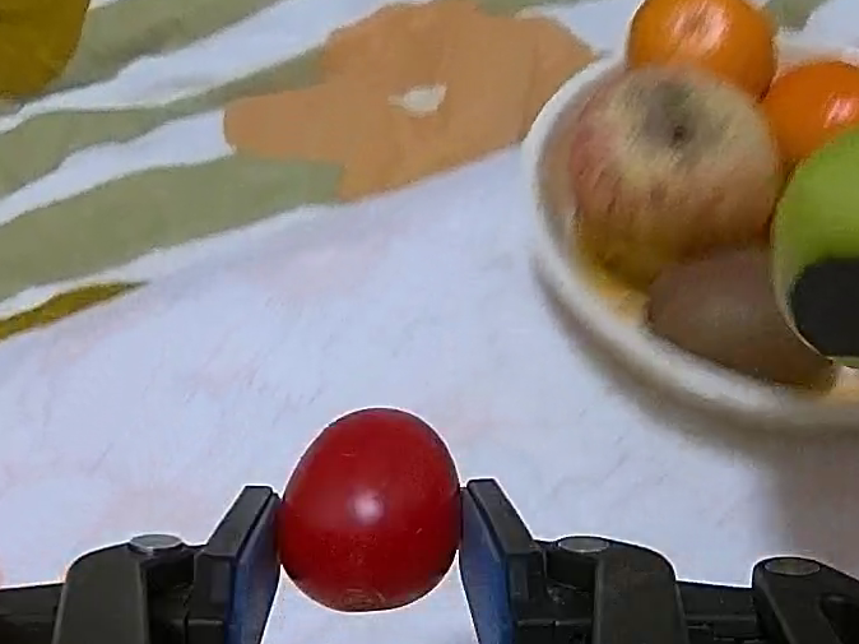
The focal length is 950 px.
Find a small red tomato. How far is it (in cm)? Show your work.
Pixel: (370, 503)
Endpoints: (368, 409), (368, 610)
Size in pixels = 610 − 409 = 201 px
Physical size ≈ 3.2 cm
Depth = focal length × physical size / size in pixels = 950 × 3.2 / 201 = 15.1 cm
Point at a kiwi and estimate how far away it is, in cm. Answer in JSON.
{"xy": [716, 307], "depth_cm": 26.9}
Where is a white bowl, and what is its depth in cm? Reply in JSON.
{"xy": [553, 186], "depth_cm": 33.0}
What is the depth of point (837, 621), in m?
0.087
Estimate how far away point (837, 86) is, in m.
0.312
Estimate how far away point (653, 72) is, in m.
0.302
